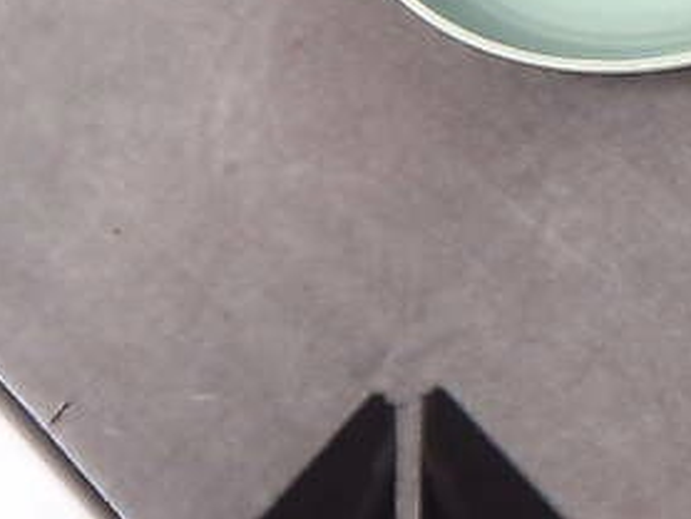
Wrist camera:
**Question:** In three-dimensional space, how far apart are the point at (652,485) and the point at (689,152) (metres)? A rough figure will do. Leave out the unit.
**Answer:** 0.09

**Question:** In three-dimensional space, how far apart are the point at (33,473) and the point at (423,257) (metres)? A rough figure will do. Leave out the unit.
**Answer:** 0.14

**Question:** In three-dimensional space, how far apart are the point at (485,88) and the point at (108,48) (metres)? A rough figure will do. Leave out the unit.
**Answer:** 0.14

